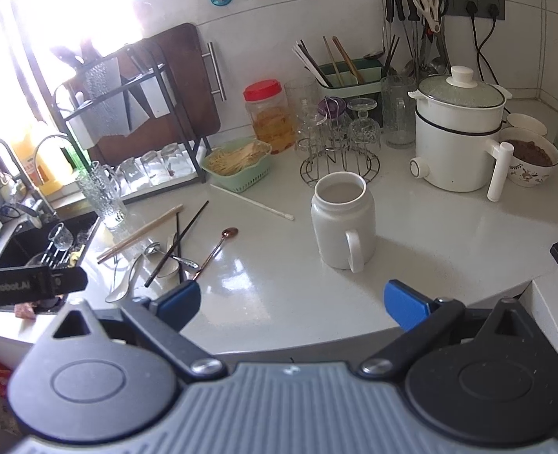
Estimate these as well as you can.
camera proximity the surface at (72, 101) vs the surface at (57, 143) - The surface at (72, 101).
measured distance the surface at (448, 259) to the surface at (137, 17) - 0.854 m.
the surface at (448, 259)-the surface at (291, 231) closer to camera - The surface at (448, 259).
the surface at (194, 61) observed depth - 0.594 m.
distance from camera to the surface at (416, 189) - 0.506 m.
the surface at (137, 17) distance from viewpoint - 0.523 m.
